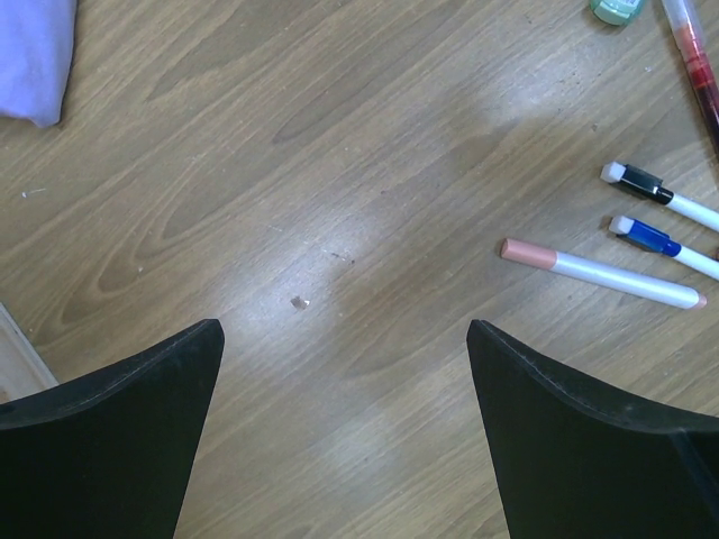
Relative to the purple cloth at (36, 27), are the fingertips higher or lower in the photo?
Lower
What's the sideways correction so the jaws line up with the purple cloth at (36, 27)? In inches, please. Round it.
7 inches left
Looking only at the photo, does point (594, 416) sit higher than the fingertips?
No
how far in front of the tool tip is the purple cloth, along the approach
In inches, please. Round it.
Around 8 inches
